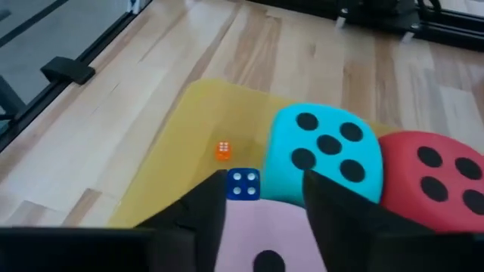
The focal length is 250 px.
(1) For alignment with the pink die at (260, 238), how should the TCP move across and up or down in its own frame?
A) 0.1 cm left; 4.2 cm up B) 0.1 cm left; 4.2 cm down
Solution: B
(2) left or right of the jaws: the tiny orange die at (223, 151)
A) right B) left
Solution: B
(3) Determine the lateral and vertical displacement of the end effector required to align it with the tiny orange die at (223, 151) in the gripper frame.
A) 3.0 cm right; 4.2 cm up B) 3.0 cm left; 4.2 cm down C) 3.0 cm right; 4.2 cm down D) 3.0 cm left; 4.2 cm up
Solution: B
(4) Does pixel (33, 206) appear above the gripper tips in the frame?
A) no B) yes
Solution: A
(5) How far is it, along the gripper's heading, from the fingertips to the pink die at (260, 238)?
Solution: 0.9 cm
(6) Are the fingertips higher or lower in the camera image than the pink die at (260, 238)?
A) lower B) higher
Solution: B
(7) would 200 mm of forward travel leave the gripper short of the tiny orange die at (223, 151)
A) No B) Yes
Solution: A
